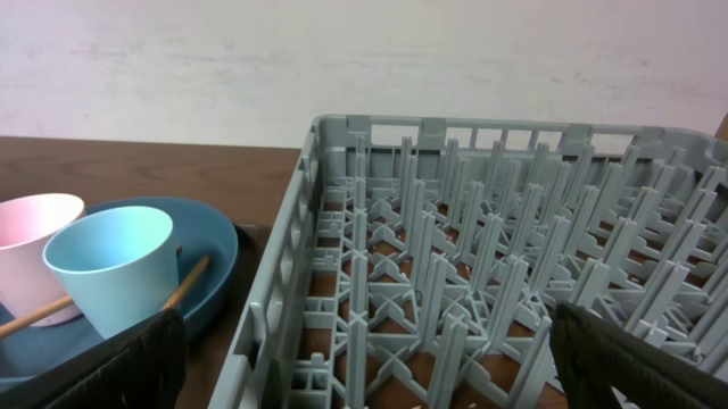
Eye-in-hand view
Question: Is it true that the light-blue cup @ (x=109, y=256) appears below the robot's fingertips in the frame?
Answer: No.

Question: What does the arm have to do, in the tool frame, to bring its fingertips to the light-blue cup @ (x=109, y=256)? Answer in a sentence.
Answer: The TCP reaches the light-blue cup @ (x=109, y=256) after a tool-frame translation of 0.194 meters left, 0.083 meters down and 0.166 meters forward.

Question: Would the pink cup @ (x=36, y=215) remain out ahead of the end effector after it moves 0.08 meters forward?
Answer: yes

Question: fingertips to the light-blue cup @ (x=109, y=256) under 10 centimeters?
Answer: no

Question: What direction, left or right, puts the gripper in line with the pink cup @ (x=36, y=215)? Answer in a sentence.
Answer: To center on the pink cup @ (x=36, y=215), the arm must translate left.

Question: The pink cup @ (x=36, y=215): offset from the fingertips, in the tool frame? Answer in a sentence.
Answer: Measured from the fingertips in the tool frame, the pink cup @ (x=36, y=215) lies 0.261 meters left, 0.060 meters down and 0.189 meters forward.

